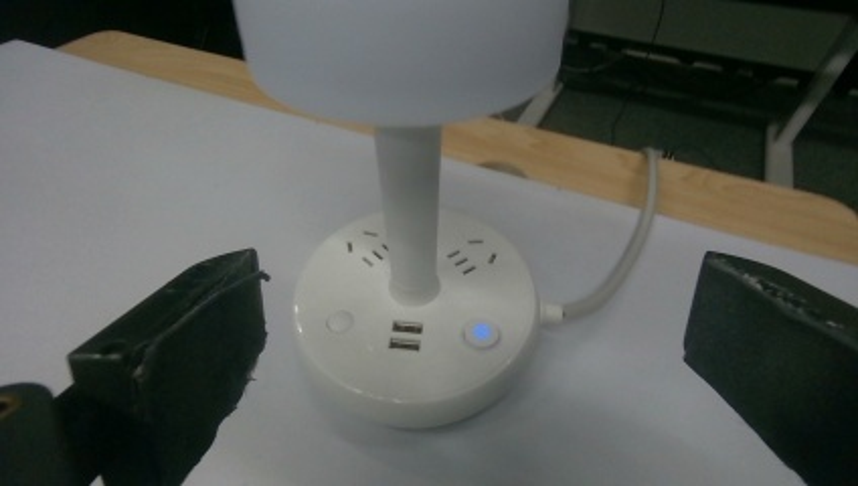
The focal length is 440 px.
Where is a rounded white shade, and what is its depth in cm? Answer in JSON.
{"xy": [415, 63], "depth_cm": 9.4}
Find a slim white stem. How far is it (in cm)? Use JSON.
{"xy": [405, 146], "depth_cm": 14.3}
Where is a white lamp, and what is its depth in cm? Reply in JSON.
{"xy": [417, 304], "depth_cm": 20.3}
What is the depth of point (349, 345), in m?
0.19
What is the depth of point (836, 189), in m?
1.35
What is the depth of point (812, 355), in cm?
6.4
